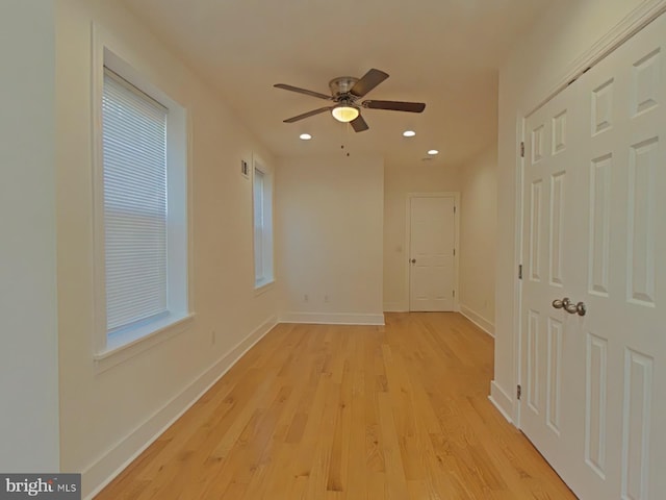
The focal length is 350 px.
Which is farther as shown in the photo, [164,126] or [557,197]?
[164,126]

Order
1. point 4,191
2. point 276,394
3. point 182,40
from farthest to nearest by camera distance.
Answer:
point 276,394
point 182,40
point 4,191

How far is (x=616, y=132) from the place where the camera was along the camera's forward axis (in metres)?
1.47

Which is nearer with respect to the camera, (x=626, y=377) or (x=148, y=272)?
(x=626, y=377)

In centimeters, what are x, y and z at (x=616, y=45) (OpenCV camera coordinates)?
(119, -86, 148)

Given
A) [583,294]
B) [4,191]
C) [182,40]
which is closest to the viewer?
[4,191]

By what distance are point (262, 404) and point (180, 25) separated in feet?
8.76

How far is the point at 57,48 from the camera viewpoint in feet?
5.06

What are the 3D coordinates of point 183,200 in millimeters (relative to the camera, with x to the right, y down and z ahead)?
(-1133, -375, 2664)

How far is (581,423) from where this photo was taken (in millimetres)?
1672

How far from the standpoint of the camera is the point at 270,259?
5.38 m

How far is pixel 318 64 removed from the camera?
2.63 metres

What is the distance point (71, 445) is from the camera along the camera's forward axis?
1.59 metres

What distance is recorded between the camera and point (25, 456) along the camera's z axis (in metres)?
1.40

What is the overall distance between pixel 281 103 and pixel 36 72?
2190 mm

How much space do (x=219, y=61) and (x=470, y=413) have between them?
3.19 m

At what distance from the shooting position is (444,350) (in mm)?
4129

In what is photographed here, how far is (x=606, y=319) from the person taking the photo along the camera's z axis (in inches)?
59.9

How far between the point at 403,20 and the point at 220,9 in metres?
1.08

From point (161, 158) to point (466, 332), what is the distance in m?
4.35

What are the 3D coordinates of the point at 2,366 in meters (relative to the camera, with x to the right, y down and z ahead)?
(-1.23, 0.43, 1.31)

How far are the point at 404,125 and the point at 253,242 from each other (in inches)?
90.1

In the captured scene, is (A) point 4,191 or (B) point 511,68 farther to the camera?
(B) point 511,68
